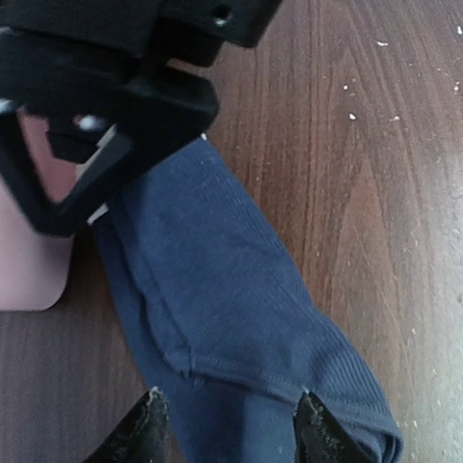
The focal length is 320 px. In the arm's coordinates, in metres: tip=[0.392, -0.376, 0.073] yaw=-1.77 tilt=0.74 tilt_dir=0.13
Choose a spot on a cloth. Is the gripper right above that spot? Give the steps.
Cloth: pixel (227, 332)
Where the gripper would land: (259, 384)
Error right in the picture ≈ -0.015 m
Error up in the picture ≈ 0.025 m
Picture right, in the arm's axes = (cos(yaw), sin(yaw)) = (cos(-1.77), sin(-1.77)) = (-0.198, -0.980)
Picture up, in the arm's axes = (-sin(yaw), cos(yaw)) = (0.980, -0.198)
Move = error right · picture right + error up · picture up = -0.015 · (-0.198, -0.980) + 0.025 · (0.980, -0.198) = (0.027, 0.010) m
Target = tip + move = (0.392, -0.376) + (0.027, 0.010) = (0.419, -0.366) m
Length of the move = √(0.027² + 0.010²) = 0.029 m
Lined up (within 0.02 m)? 0.029 ≥ 0.02, so no
